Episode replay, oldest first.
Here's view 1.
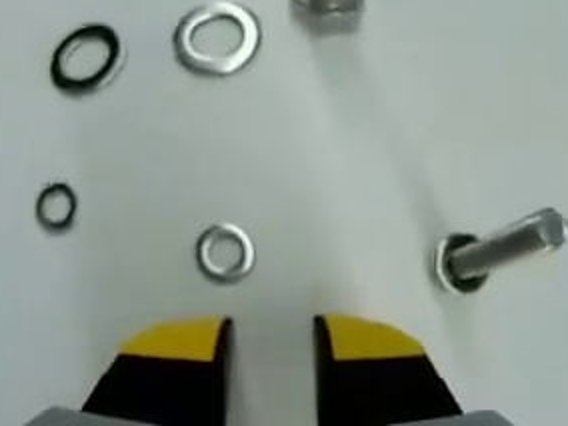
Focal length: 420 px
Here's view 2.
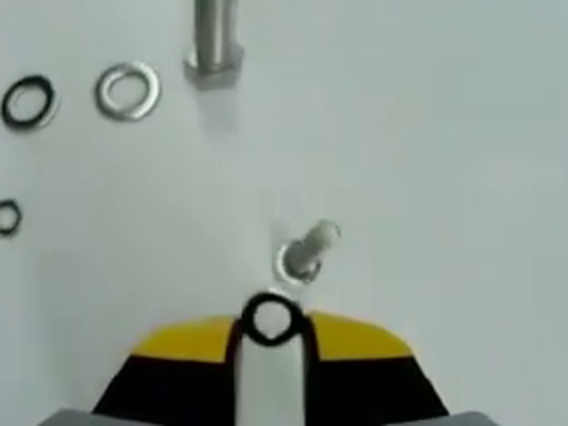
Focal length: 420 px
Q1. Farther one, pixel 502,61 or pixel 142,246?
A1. Pixel 502,61

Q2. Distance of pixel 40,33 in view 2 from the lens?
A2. ~21.0 cm

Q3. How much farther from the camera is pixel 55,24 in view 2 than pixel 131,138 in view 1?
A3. 6.5 cm

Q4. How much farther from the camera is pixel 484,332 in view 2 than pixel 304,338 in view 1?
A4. 6.4 cm

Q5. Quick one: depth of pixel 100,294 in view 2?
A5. ~17.6 cm

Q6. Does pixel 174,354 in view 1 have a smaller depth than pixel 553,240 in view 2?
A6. Yes

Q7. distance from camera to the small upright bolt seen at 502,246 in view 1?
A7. ~9.5 cm

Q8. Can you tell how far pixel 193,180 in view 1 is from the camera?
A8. ~14.5 cm

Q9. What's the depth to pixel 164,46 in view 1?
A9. ~15.9 cm

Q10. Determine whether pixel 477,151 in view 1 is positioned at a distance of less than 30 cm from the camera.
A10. Yes

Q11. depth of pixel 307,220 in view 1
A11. ~14.1 cm

